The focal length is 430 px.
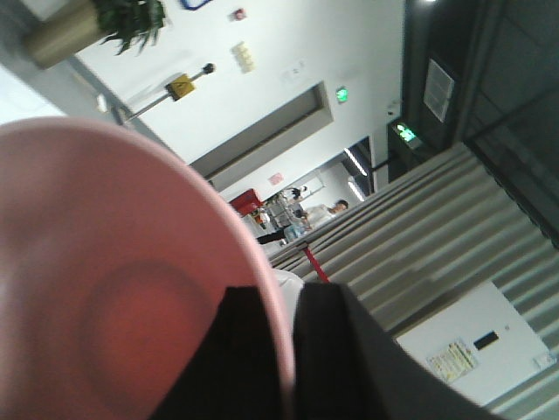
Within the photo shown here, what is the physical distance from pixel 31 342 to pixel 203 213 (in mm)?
83

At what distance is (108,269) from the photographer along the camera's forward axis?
0.159 m

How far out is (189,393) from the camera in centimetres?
8.0

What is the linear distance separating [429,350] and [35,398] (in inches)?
111.60

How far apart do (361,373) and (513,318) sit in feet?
9.622

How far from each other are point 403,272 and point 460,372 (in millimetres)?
911

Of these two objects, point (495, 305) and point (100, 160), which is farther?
point (495, 305)

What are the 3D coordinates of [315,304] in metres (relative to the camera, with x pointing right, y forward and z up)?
(0.010, 0.107, -0.026)

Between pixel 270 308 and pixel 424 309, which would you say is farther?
pixel 424 309

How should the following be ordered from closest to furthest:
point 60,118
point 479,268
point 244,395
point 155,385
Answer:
1. point 244,395
2. point 60,118
3. point 155,385
4. point 479,268

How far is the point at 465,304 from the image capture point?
2671 mm

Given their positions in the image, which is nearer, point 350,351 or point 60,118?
point 350,351

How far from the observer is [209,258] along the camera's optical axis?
0.145 m

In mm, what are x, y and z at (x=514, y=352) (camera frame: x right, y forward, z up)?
(1377, 2512, -879)

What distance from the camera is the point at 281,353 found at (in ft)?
0.299

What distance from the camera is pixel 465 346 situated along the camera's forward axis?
8.510 ft

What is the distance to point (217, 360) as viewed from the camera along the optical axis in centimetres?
8.9

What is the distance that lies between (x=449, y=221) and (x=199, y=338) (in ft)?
11.401

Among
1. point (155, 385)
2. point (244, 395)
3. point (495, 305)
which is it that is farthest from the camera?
point (495, 305)

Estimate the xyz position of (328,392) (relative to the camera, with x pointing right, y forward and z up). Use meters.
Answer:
(0.010, 0.083, -0.037)

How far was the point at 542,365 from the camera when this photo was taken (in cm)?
246.2

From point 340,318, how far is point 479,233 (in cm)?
344.0

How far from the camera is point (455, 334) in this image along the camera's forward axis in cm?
263.3
